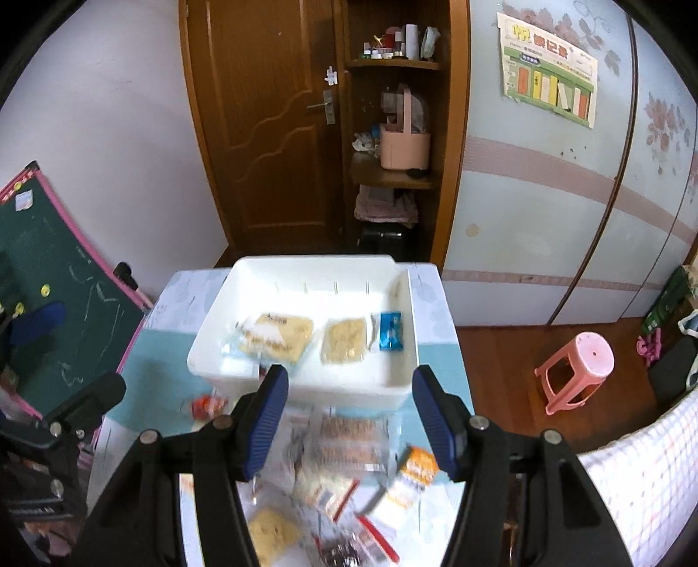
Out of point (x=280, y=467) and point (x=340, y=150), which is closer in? I'd say point (x=280, y=467).
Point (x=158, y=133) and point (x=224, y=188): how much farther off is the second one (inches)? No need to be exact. Estimated 23 inches.
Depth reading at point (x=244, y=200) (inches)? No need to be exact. About 58 inches from the camera.
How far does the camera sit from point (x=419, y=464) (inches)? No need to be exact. It's 11 inches away.
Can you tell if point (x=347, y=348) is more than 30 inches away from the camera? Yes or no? No
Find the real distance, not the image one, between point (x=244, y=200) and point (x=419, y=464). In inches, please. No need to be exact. That's roughly 64 inches.
